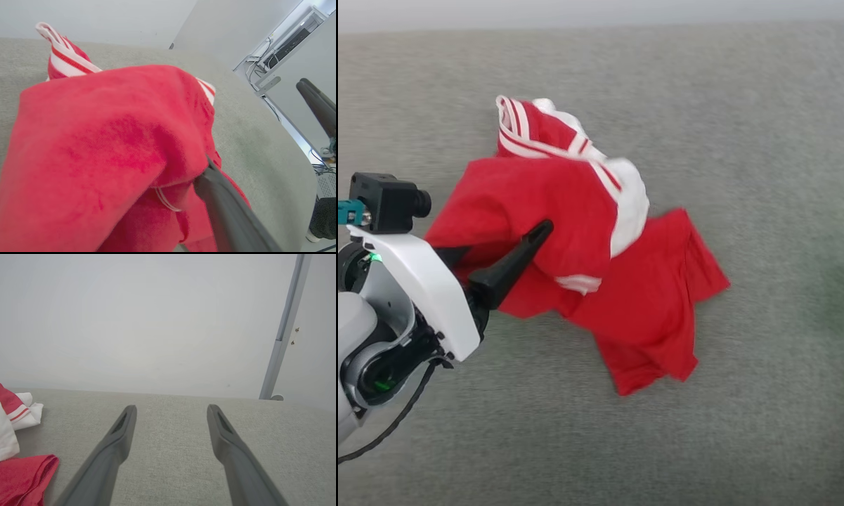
* **depth to pixel (2, 83) (centimeters):** 18.3
* **farther item, pixel (276, 219) vs pixel (44, 65):** pixel (276, 219)
* **pixel (294, 217) depth value (centimeters):** 32.1
* **depth at pixel (253, 136) (centimeters):** 38.1
* **pixel (276, 162) distance to camera (centimeters):** 37.4
